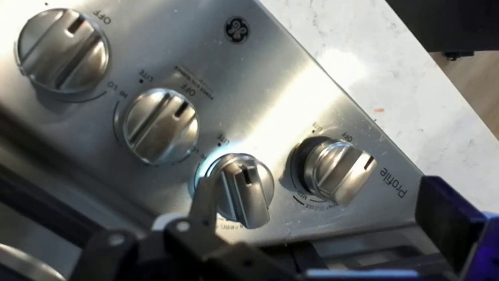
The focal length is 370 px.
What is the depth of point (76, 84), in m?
0.188
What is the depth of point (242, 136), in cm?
24.8
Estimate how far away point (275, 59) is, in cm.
24.4
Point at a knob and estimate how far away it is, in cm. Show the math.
Pixel: (61, 43)
Edge pixels: (61, 9), (61, 93)
Apparent size = 93 - 9 = 84 px
Physical size ≈ 4.1 cm
Distance from the camera = focal length * physical size / apparent size = 370 * 4.1 / 84 = 18.1 cm
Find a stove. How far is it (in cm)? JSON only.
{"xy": [142, 88], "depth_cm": 22.3}
